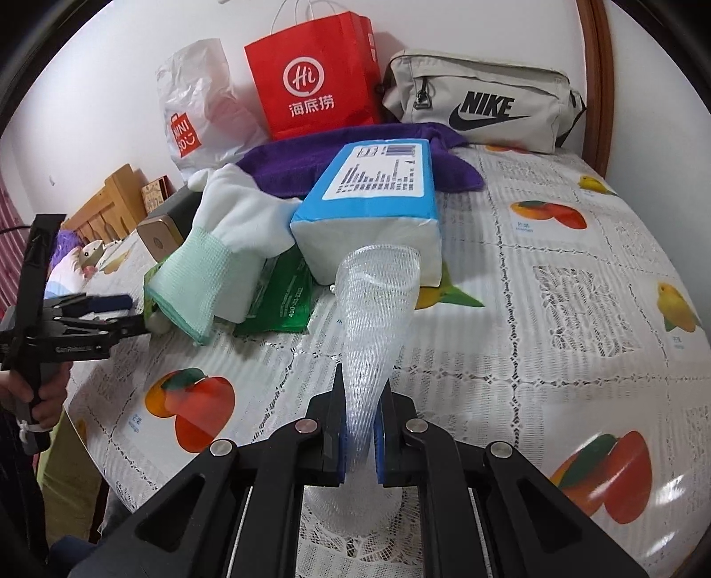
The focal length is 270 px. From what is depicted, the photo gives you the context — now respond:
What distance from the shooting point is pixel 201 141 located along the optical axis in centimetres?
42.5

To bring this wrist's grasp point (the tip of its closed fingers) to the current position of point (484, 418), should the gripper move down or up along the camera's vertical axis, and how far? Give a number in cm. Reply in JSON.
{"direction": "down", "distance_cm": 1.9}

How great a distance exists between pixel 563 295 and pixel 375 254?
0.441ft

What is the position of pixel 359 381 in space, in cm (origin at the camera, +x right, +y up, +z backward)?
(-0.1, -2.9, -9.8)

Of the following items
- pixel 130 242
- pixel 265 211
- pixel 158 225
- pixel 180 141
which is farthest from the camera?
pixel 180 141

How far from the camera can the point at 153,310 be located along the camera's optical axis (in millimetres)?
179

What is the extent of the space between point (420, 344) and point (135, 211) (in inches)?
45.27

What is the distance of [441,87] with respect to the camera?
1.103 ft

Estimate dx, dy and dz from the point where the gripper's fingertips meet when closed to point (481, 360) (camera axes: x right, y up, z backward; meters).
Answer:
(0.063, 0.005, -0.005)

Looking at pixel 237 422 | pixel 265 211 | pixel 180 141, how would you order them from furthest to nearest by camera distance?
pixel 180 141 → pixel 265 211 → pixel 237 422

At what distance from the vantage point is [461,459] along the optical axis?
6.8 centimetres

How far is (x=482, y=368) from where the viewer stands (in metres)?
0.131

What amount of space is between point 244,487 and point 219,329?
0.476ft

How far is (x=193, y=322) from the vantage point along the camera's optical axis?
14.7 cm

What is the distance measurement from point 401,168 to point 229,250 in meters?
0.132

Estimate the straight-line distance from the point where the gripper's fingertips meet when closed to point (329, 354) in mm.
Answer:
32

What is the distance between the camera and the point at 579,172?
29.3 cm

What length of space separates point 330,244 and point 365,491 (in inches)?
5.31

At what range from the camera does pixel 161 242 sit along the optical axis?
245 millimetres

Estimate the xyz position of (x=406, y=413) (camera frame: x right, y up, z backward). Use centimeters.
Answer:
(1.6, -3.8, -8.8)

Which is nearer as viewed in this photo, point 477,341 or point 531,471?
point 531,471

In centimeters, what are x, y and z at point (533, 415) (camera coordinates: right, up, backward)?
(8.4, -5.5, -10.6)

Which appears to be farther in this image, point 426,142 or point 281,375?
point 426,142

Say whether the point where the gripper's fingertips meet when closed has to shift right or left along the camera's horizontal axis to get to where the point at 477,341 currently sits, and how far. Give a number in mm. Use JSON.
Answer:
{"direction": "right", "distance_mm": 64}

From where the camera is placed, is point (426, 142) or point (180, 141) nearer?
point (426, 142)

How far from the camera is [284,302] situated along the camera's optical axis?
7.30 inches

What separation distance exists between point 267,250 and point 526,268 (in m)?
0.178
